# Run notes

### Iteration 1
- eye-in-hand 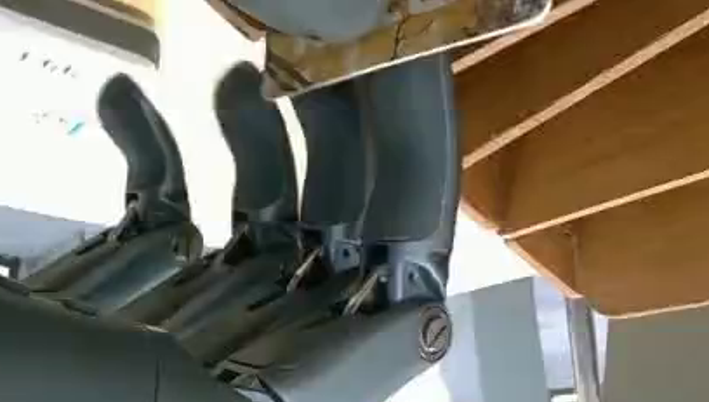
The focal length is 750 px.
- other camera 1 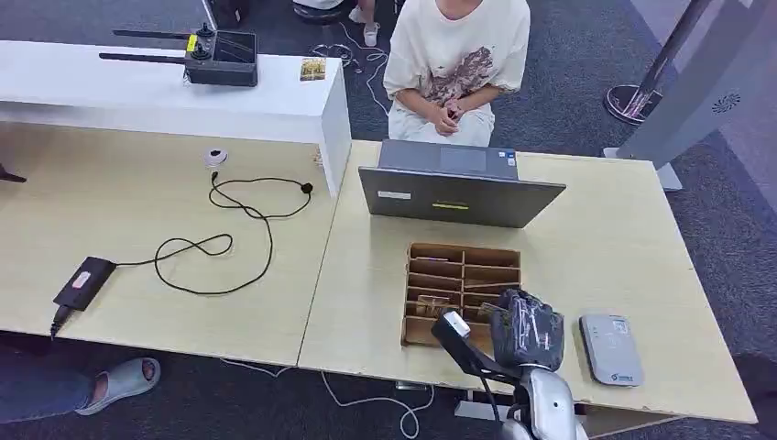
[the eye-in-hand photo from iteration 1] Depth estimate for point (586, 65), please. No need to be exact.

15 cm or so.

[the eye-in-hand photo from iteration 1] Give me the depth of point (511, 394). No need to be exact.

It's roughly 145 cm from the lens.


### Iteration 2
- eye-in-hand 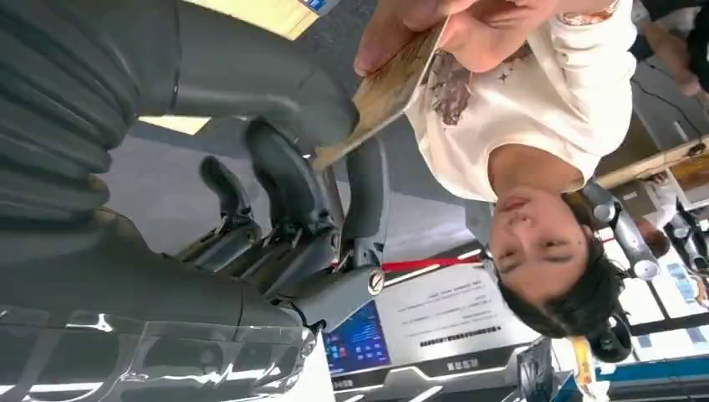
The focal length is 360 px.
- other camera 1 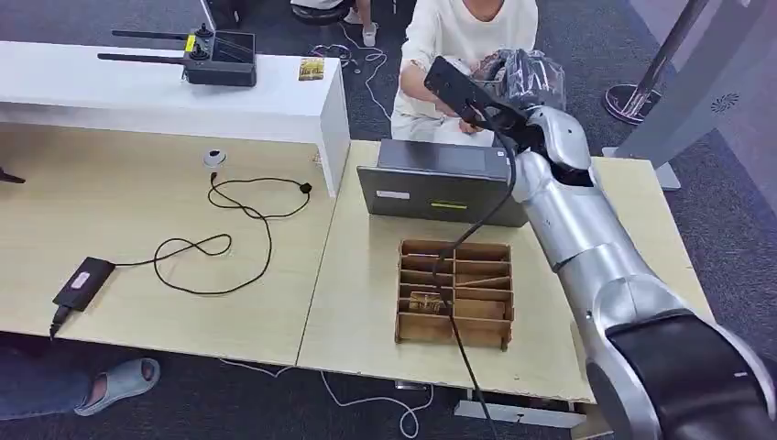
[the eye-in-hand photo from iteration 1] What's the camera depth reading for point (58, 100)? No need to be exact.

Estimated at 33 cm.

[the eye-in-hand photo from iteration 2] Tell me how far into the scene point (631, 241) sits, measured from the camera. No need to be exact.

Estimated at 140 cm.

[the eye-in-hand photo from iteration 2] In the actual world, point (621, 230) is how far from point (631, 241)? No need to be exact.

Best guess: 5 cm.

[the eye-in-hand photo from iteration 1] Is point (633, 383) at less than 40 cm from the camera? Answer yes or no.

Yes

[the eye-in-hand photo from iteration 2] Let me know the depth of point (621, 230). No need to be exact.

That's 142 cm.

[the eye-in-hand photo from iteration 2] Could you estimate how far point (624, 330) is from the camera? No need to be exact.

Close to 151 cm.

